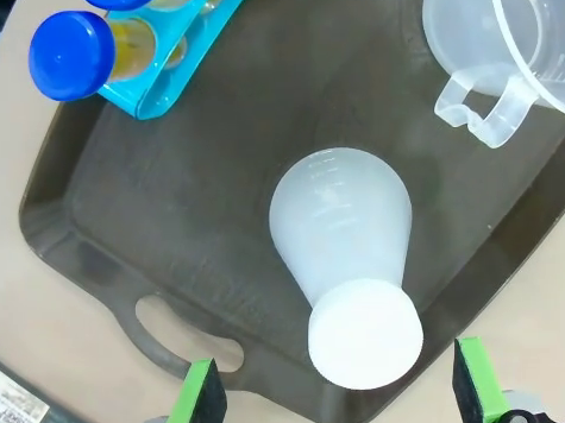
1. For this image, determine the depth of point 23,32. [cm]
~24.2 cm
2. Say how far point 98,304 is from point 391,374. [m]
~0.247 m
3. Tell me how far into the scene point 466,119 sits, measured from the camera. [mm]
~180 mm
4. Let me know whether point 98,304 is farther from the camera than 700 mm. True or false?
False
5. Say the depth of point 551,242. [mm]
~267 mm
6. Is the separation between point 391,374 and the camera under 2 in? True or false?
False
